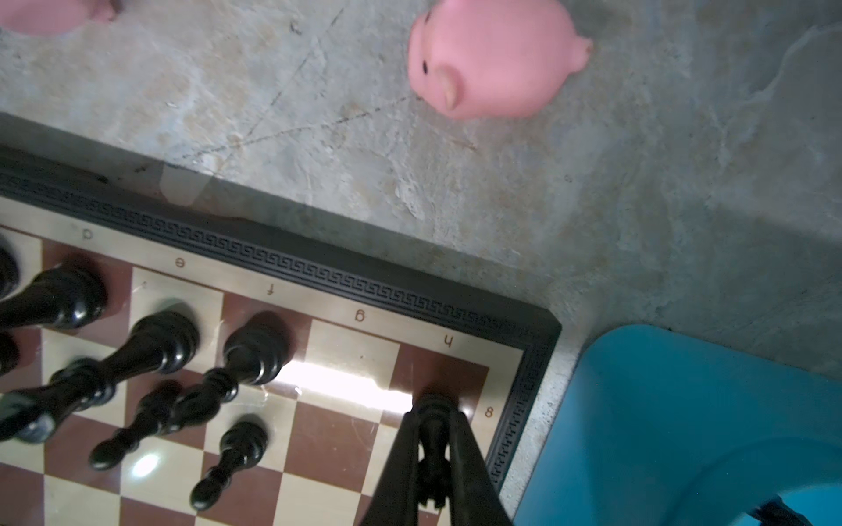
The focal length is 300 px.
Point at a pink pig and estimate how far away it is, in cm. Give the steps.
Location: (492, 68)
Opposite edges: (408, 59), (588, 59)
Size in the image = 588 - 408 = 180 px
Real size ≈ 4.8 cm
Depth = focal length · real size / size in the image = 300 · 4.8 / 180 = 8.0 cm
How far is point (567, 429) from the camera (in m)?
0.111
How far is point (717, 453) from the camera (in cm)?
6.6
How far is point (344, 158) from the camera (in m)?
0.106
